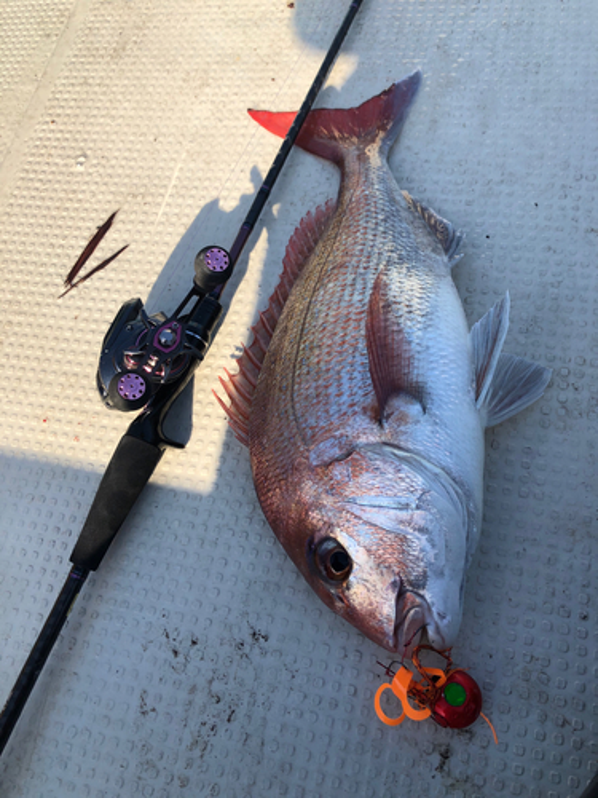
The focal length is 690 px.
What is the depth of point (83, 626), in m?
0.432
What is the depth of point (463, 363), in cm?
39.1
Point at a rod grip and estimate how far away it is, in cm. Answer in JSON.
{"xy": [115, 498], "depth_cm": 43.0}
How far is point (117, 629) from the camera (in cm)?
42.7
